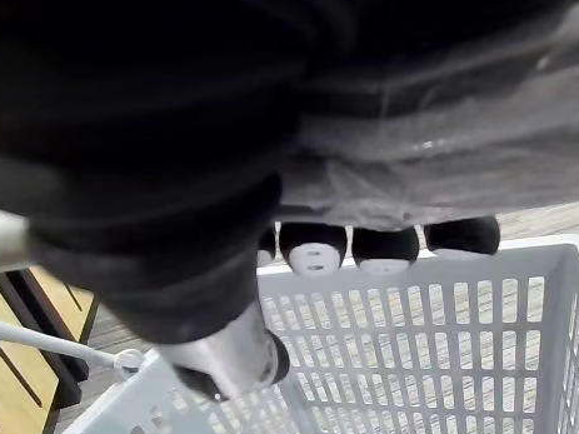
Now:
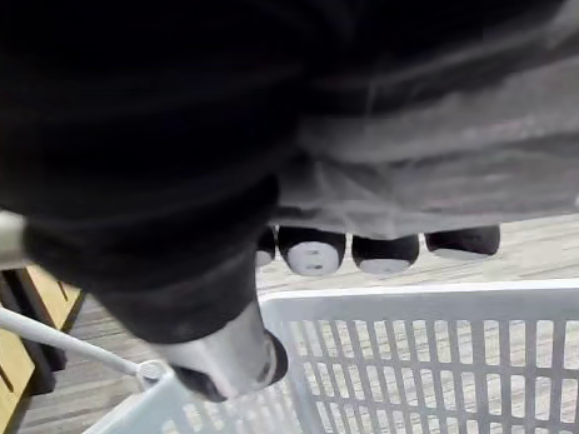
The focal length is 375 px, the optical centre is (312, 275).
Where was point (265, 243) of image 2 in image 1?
on the gripper
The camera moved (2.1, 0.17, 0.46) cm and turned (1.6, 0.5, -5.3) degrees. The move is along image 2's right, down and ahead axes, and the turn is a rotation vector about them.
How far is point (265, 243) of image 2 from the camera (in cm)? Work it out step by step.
Match in image 1: it moves with the camera, so can't triangulate
Depth ~ 12.5 cm
